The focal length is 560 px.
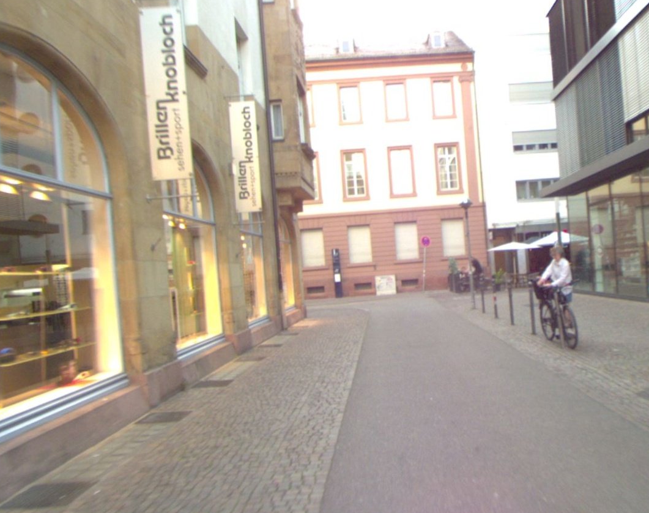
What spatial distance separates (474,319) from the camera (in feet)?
52.7

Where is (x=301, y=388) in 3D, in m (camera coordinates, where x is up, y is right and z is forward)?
(-1.88, -0.26, 8.03)

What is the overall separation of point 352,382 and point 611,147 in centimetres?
1234

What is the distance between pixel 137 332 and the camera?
22.8ft

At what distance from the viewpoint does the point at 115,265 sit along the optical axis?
22.5 feet

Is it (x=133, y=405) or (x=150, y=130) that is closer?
(x=133, y=405)

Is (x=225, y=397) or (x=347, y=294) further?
(x=347, y=294)

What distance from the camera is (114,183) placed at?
6.89 metres

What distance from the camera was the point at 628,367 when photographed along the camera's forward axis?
24.6 ft

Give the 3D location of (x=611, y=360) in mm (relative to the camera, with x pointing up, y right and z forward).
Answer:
(-1631, 4549, 8119)

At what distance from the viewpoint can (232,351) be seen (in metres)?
10.6

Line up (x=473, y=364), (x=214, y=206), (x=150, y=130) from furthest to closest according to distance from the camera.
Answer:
(x=214, y=206), (x=473, y=364), (x=150, y=130)

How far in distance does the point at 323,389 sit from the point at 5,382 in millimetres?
3730

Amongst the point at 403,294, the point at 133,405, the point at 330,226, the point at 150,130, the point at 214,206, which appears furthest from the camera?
the point at 330,226

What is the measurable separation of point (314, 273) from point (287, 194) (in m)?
16.7

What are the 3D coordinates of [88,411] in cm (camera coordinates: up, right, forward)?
(-158, -233, 610)

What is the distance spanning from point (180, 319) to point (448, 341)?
5.40 metres

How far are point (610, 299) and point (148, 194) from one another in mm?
14491

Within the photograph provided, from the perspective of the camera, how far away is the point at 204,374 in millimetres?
8997

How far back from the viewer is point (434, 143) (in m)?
31.7

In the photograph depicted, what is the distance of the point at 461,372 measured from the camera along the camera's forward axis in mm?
8321

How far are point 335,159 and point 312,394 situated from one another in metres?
26.0

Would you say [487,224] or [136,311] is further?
[487,224]
